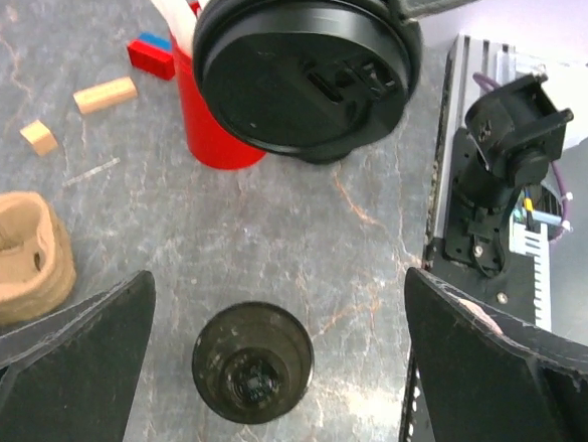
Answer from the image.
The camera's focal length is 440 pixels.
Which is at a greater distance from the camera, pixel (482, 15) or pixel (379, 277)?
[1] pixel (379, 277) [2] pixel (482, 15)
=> [2]
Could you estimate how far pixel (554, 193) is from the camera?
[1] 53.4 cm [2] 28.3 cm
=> [1]
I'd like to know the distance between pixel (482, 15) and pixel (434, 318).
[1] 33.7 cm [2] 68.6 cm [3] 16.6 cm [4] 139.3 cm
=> [2]
